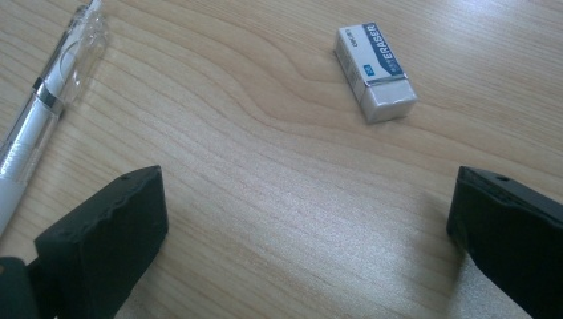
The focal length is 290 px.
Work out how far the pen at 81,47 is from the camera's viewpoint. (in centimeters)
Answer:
12.6 centimeters
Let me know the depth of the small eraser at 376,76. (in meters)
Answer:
0.111 meters
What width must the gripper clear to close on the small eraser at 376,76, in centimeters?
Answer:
2.0 centimeters
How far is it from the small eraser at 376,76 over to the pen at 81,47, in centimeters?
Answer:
12.6 centimeters
